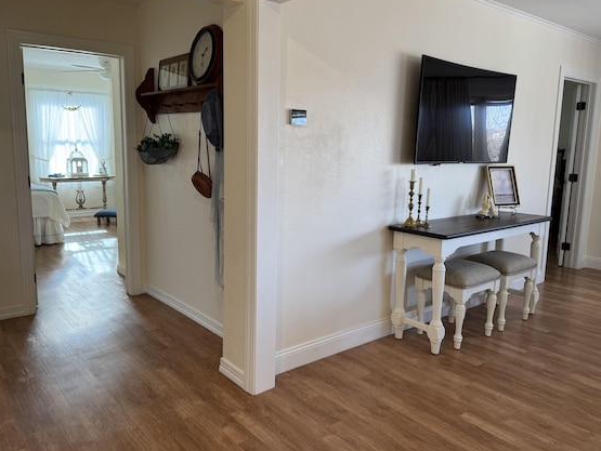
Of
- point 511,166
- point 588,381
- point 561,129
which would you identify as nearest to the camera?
point 588,381

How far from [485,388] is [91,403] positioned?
212 centimetres

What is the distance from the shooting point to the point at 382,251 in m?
3.33

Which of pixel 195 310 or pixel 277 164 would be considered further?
pixel 195 310

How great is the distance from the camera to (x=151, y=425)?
7.55 ft

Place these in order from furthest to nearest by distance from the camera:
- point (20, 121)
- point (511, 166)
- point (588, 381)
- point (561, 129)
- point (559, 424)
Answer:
point (561, 129), point (511, 166), point (20, 121), point (588, 381), point (559, 424)

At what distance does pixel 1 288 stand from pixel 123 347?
1.23 m

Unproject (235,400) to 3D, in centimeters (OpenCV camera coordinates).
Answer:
(-34, 92, 254)

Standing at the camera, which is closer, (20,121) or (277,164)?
(277,164)

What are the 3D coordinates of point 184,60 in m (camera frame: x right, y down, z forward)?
(-0.82, -1.17, 3.36)

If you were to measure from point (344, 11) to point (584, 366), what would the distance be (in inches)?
104

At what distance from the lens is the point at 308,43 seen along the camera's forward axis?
2.70 metres

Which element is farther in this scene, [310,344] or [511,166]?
[511,166]

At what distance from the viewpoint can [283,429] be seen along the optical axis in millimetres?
2309

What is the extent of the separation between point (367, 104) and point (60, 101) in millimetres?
7106

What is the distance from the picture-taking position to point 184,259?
145 inches

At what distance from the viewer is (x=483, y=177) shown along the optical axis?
4.02m

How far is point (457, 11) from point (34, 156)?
7.35 m

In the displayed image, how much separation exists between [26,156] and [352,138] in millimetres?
2455

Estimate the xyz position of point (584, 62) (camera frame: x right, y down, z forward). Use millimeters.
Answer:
(2855, -1648, 4899)

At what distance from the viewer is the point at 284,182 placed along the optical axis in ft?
8.93

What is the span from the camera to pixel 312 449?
2.17m

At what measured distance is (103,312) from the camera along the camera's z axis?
149 inches
